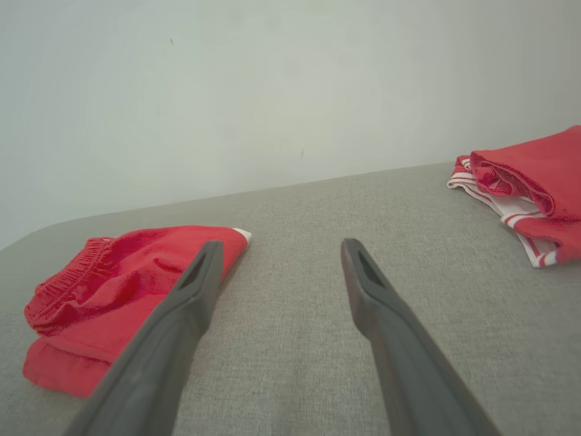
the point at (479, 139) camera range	53.9 cm
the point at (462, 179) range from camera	32.3 cm
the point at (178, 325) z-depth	7.3 cm
